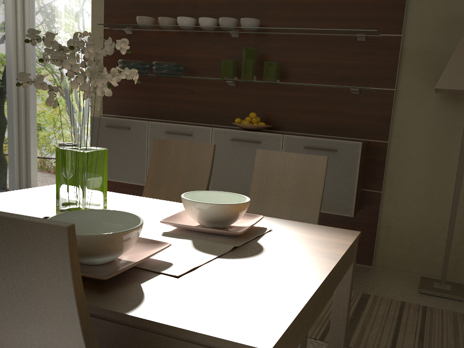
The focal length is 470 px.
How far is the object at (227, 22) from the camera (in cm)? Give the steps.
Opposite edges: (218, 21), (238, 22)
True span: about 16.2 cm
Span in pixels = sqrt((238 - 218)^2 + (22 - 21)^2) = 20 px
Distance from the camera = focal length * true span / span in pixels = 470 * 16.2 / 20 = 380.7 cm
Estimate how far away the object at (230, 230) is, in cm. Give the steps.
Opposite edges: (160, 220), (253, 224)
True span: about 31.7 cm
Span in pixels = sqrt((253 - 160)^2 + (224 - 220)^2) = 93 px
Distance from the camera = focal length * true span / span in pixels = 470 * 31.7 / 93 = 160.2 cm
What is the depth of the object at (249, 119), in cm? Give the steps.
Opposite edges: (234, 121), (265, 123)
True span: about 25.2 cm
Span in pixels = sqrt((265 - 234)^2 + (123 - 121)^2) = 31 px
Distance from the camera = focal length * true span / span in pixels = 470 * 25.2 / 31 = 382.1 cm
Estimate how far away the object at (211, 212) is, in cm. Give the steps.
Opposite edges: (181, 199), (249, 204)
True span: about 23.2 cm
Span in pixels = sqrt((249 - 181)^2 + (204 - 199)^2) = 68 px
Distance from the camera = focal length * true span / span in pixels = 470 * 23.2 / 68 = 160.4 cm
